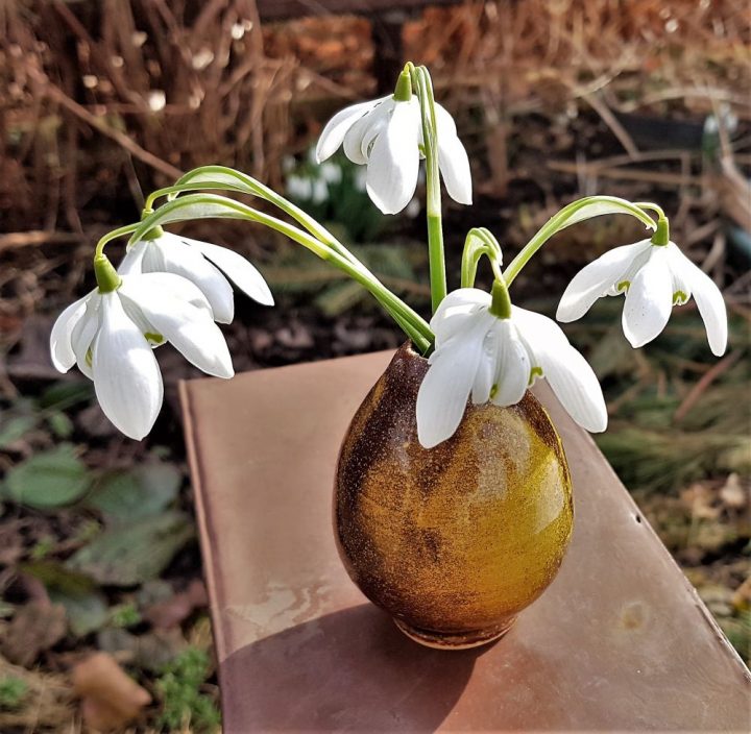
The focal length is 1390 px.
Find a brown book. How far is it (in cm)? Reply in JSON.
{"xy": [357, 649], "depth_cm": 38.9}
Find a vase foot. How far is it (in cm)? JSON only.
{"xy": [454, 637], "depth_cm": 37.9}
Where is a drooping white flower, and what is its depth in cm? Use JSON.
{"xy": [499, 365], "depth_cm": 30.7}
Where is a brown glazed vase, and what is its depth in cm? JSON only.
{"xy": [451, 512], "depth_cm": 33.8}
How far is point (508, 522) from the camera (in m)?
0.34
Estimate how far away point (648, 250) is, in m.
0.33
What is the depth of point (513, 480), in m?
0.34
